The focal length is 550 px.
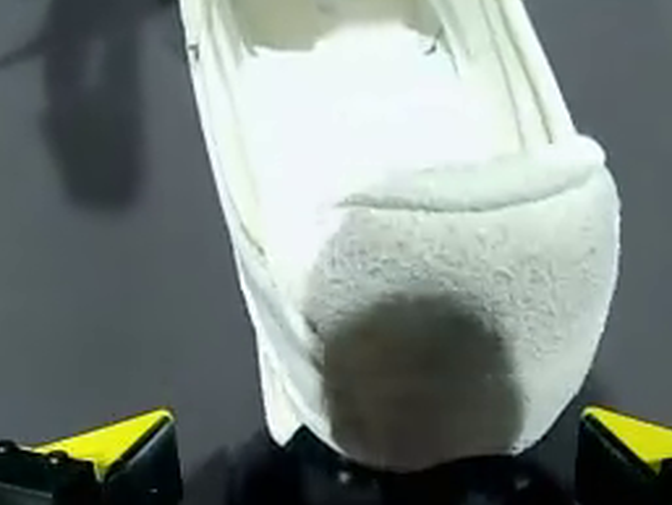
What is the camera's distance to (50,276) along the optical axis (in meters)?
0.200

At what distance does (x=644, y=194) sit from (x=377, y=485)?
141 mm

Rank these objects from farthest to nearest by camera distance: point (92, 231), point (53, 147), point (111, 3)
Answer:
point (111, 3) > point (53, 147) > point (92, 231)

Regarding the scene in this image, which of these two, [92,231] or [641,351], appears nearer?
[641,351]

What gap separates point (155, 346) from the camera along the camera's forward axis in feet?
0.603

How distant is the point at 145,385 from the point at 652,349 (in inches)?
6.76

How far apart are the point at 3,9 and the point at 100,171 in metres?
0.177

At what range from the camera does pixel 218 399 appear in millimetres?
174

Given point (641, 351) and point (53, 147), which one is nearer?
point (641, 351)

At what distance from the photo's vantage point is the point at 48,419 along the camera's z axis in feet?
0.579

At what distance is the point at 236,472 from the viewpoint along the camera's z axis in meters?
0.164

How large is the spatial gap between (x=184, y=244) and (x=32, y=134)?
4.28 inches

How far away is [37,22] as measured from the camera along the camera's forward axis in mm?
270

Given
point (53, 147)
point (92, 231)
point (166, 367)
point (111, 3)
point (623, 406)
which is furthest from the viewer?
point (111, 3)

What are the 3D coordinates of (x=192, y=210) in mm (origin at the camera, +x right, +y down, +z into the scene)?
(-54, -15, 204)

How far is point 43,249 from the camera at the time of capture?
0.205m

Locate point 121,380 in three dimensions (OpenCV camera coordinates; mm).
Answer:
(-75, 45, 180)

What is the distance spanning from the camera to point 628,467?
0.083 meters

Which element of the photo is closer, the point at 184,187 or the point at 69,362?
the point at 69,362

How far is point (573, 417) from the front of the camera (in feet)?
0.519

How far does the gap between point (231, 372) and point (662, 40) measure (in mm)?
237

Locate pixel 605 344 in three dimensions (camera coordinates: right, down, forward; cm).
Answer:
(8.8, 3.1, 16.6)

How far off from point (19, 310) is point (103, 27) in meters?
0.153
